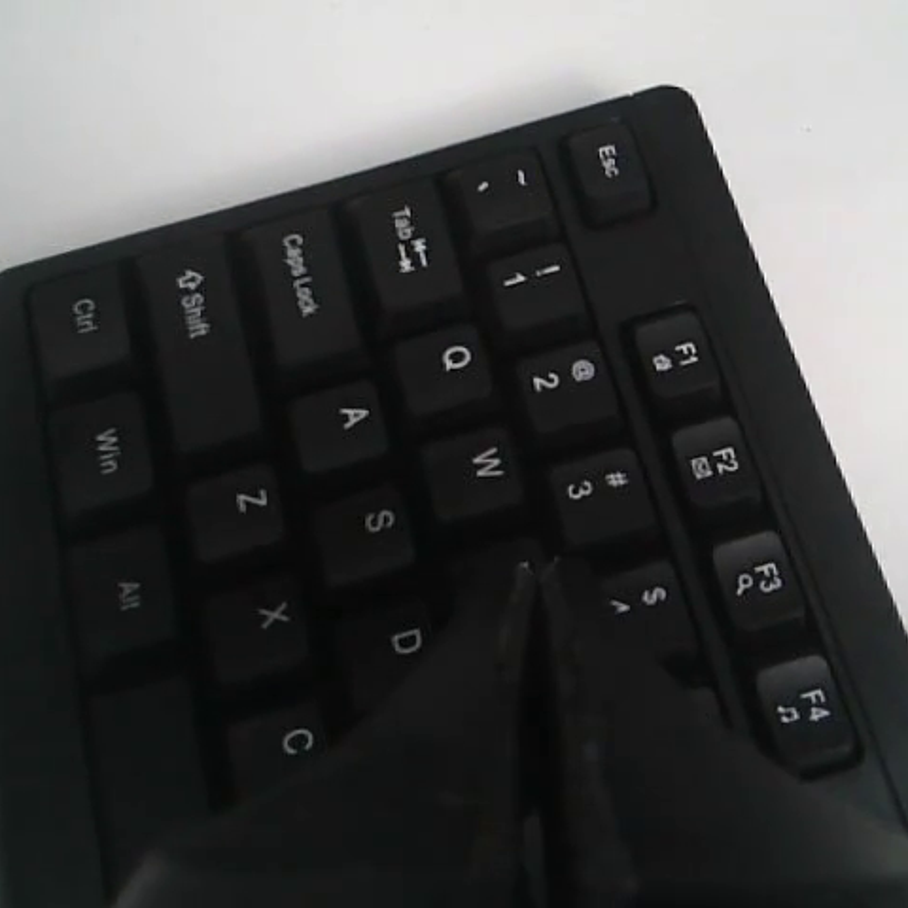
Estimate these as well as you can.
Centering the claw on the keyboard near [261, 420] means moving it 4 centimeters left and 2 centimeters up.
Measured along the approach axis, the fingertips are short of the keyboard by 5 centimeters.
